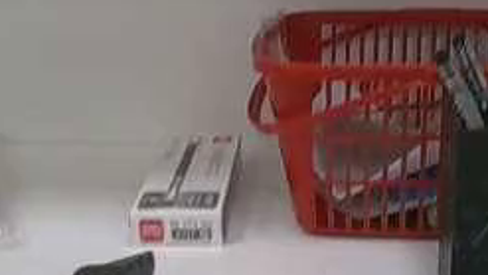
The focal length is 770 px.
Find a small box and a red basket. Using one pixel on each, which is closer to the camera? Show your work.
Small box: pixel (180, 204), depth ~ 48.0 cm
Red basket: pixel (346, 80), depth ~ 43.1 cm
Compare the depths: 43.1 < 48.0
Closer: red basket
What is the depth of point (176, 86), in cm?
63.9
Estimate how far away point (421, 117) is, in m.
0.440
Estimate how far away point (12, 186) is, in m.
0.571
